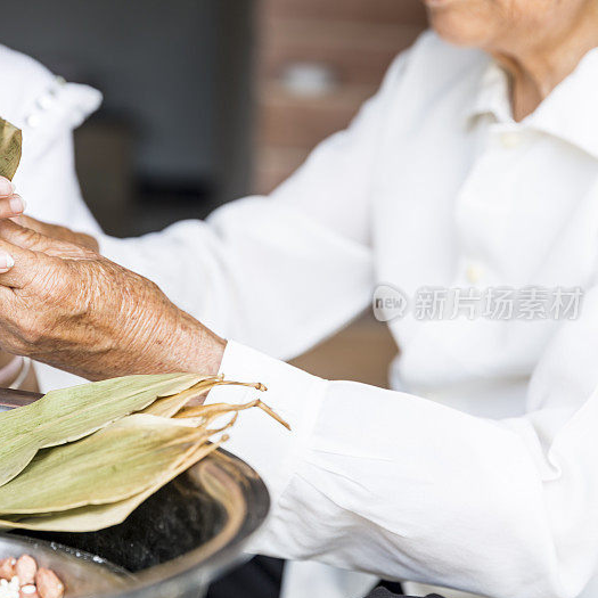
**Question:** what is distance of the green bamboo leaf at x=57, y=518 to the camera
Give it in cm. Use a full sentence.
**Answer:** Measured from the camera, the green bamboo leaf at x=57, y=518 is 88.8 cm away.

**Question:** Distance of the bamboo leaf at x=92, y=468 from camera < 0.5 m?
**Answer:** No

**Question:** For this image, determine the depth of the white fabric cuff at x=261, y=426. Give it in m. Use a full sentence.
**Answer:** The estimated depth of the white fabric cuff at x=261, y=426 from the camera is 1.113 m.

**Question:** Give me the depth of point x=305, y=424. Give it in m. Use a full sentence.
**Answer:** Relative to the camera, point x=305, y=424 sits at a depth of 1.116 m.

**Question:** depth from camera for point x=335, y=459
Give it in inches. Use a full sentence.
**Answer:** Point x=335, y=459 is at a depth of 43.6 in.

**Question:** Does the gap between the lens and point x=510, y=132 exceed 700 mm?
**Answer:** Yes

